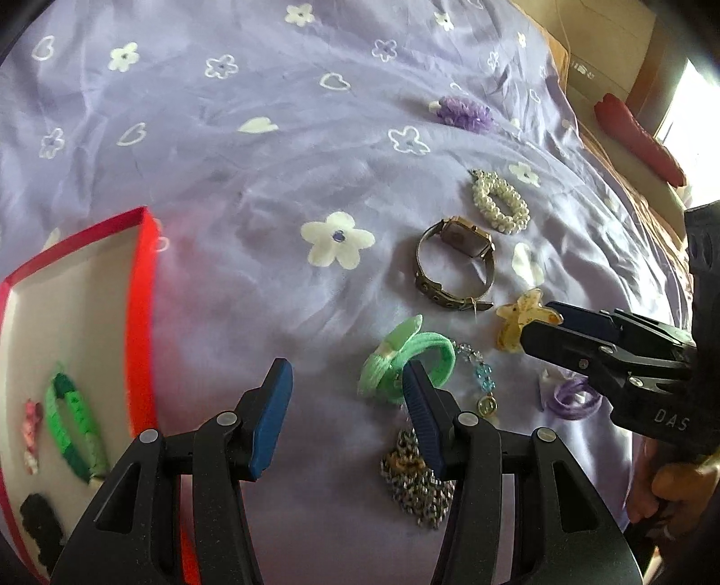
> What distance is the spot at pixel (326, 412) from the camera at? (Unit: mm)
Roughly 125 mm
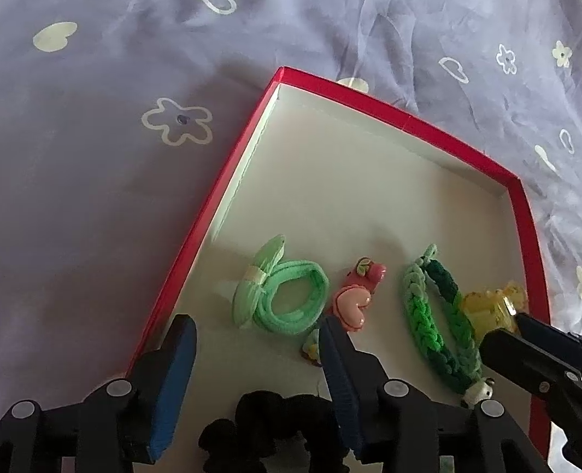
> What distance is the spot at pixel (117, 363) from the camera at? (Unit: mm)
Roughly 113 mm
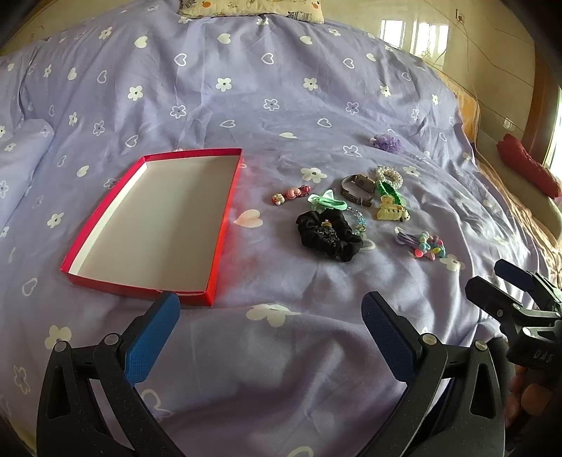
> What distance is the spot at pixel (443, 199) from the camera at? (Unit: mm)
Roughly 328 mm
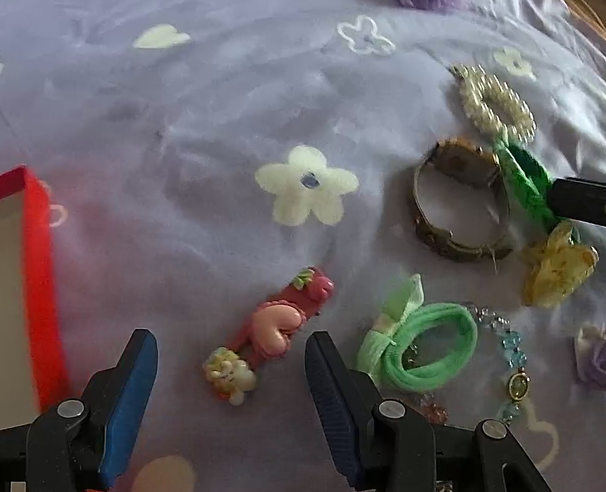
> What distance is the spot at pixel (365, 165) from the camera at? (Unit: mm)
Roughly 172 mm
